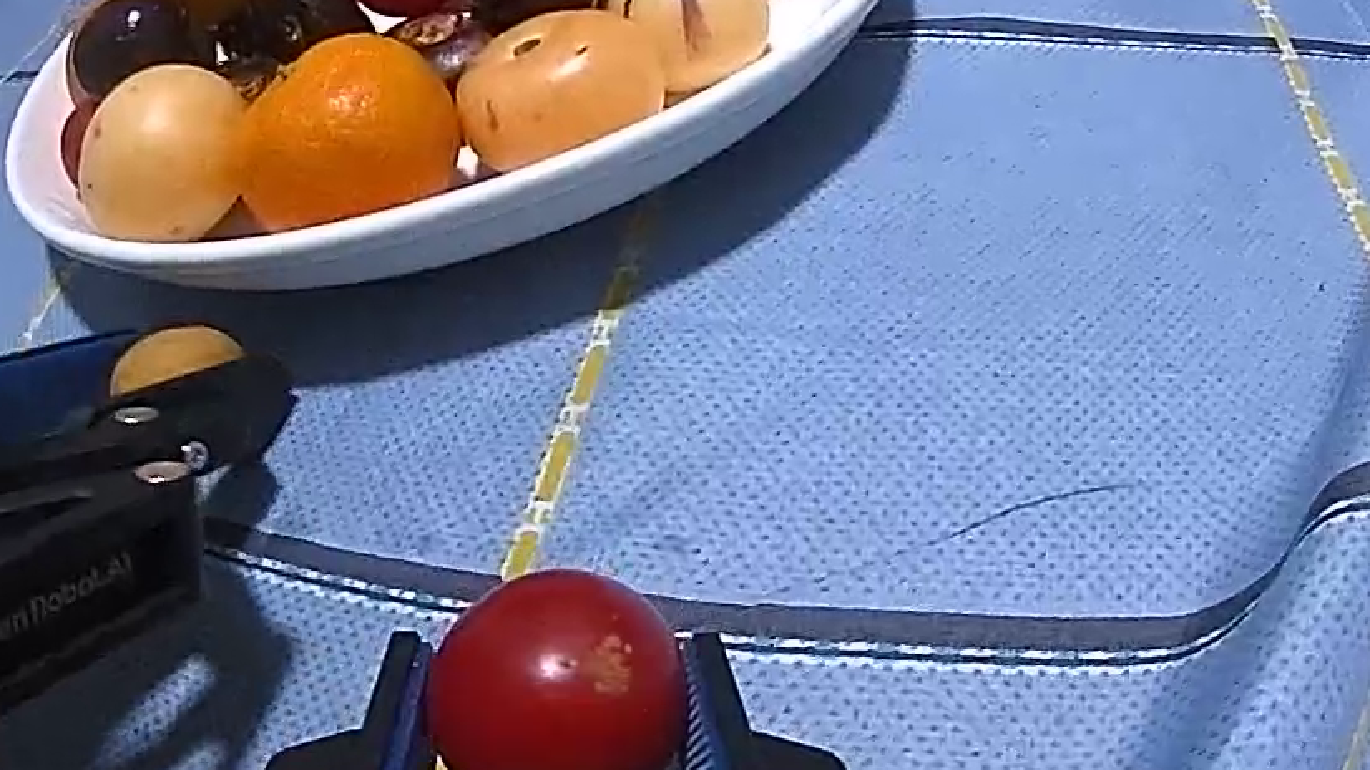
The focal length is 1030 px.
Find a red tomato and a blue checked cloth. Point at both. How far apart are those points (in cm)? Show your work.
Red tomato: at (553, 692), depth ≈ 10.3 cm
Blue checked cloth: at (1130, 306), depth ≈ 16.8 cm
Gap across the image ≈ 11.7 cm
Depth gap = 16.8 − 10.3 = 6.5 cm
Straight-line distance = √(gap across the image² + depth gap²) = √(11.7² + 6.5²) = 13.4 cm
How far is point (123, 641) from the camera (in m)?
0.118
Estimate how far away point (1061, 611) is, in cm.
13.7
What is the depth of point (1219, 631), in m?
0.125
